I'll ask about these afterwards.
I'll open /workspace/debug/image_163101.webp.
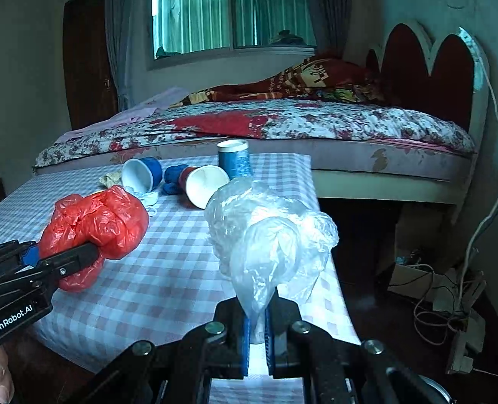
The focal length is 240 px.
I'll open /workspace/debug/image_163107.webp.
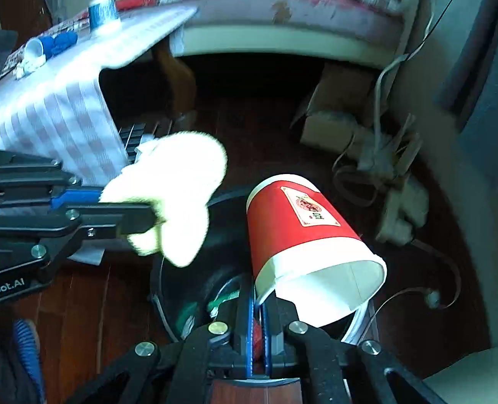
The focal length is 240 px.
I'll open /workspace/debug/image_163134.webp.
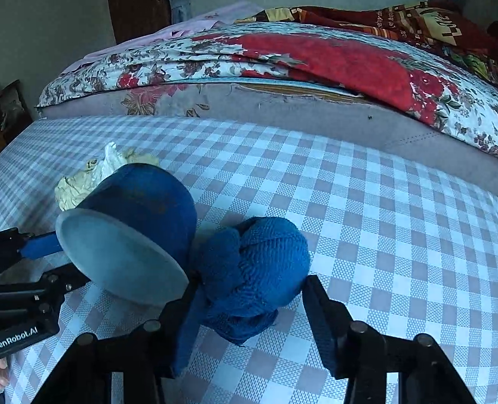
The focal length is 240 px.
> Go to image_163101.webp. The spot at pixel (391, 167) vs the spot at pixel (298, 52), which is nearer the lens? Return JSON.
{"estimate": "spot at pixel (391, 167)"}
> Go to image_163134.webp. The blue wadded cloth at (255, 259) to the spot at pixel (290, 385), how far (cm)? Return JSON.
{"estimate_cm": 7.2}
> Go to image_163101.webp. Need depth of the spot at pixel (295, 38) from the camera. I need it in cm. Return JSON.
{"estimate_cm": 190.1}
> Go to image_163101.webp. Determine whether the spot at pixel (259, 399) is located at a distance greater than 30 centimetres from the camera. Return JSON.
{"estimate": false}
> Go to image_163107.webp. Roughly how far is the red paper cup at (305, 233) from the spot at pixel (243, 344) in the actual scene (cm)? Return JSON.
{"estimate_cm": 5.2}
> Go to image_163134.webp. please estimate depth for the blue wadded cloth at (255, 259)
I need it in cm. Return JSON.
{"estimate_cm": 10.0}
